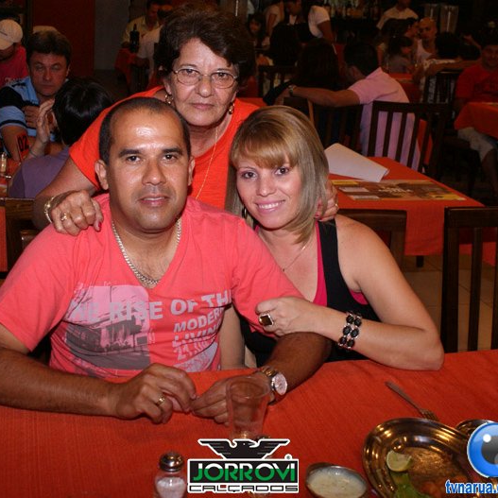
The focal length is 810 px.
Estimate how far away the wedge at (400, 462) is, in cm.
118.6
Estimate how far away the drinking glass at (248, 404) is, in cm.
125.8
